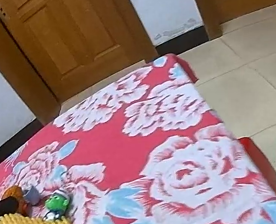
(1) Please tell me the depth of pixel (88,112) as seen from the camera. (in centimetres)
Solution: 41.2 centimetres
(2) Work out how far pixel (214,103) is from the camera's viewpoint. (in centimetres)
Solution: 118.5 centimetres
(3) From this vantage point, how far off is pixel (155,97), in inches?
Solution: 13.4 inches
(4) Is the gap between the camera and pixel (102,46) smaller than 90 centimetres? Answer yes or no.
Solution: no
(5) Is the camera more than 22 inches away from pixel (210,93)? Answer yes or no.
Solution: yes
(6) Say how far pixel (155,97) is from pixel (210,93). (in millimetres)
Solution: 983 millimetres
